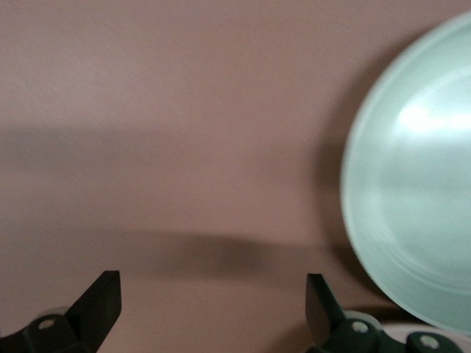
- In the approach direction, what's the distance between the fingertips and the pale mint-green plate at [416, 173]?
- approx. 40 millimeters
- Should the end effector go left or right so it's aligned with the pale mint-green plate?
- right
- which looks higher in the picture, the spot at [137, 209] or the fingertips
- the spot at [137, 209]
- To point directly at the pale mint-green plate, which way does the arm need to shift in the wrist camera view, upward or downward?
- up
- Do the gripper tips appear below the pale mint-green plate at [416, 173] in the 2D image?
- yes
